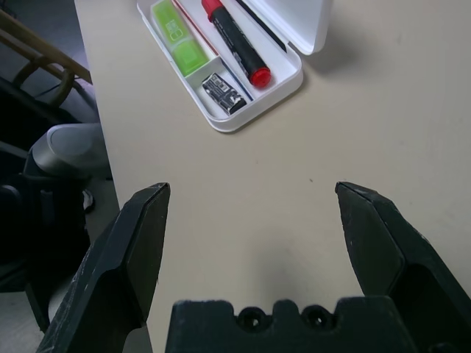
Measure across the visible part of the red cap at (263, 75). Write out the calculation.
Actual size: about 1.7 cm
Edges: (254, 85), (269, 69)
Apparent size = sqrt((269 - 254)^2 + (85 - 69)^2) = 22 px
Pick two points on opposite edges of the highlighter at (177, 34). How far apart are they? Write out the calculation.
Actual size: about 2.6 cm
Edges: (165, 43), (188, 28)
Apparent size = sqrt((188 - 165)^2 + (43 - 28)^2) = 27 px
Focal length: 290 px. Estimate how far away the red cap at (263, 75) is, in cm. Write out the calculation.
Depth = focal length * actual size / apparent size = 290 * 1.7 / 22 = 22.4 cm
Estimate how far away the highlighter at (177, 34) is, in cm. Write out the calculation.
Depth = focal length * actual size / apparent size = 290 * 2.6 / 27 = 27.9 cm
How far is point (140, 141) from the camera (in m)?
0.247
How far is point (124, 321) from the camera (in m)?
0.080
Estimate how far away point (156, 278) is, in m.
0.098
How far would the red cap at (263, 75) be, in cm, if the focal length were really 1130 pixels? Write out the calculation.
Depth = focal length * actual size / apparent size = 1130 * 1.7 / 22 = 87.3 cm
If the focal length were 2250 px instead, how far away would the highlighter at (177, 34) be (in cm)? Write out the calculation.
Depth = focal length * actual size / apparent size = 2250 * 2.6 / 27 = 216.7 cm
